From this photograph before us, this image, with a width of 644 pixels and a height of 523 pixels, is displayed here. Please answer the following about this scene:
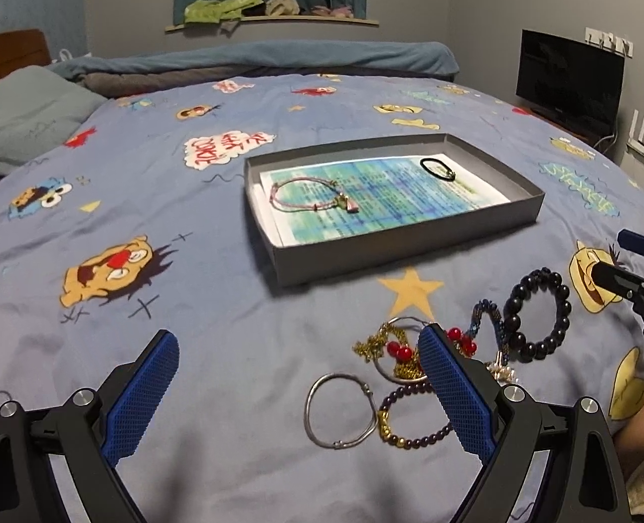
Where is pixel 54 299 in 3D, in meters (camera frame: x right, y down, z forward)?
(-0.221, 0.035, 0.185)

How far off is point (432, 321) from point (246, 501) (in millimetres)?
169

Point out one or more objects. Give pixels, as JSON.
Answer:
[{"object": "silver bangle", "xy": [341, 411]}]

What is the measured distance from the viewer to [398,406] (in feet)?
0.58

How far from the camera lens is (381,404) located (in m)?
0.17

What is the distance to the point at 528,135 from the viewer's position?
0.58 meters

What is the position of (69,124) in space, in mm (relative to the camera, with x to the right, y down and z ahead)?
(-685, -369, 570)

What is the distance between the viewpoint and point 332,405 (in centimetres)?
17.1

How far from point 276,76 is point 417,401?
3.872 feet

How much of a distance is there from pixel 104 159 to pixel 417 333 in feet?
1.75

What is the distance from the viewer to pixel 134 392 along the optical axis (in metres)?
0.07

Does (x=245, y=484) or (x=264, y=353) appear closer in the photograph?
(x=245, y=484)

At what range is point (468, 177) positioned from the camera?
14.33 inches

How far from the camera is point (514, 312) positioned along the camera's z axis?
0.21m

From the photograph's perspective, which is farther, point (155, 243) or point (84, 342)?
point (155, 243)

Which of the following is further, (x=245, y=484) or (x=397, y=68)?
(x=397, y=68)

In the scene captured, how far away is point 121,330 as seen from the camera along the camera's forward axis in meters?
0.17

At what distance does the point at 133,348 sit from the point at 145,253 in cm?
11.0
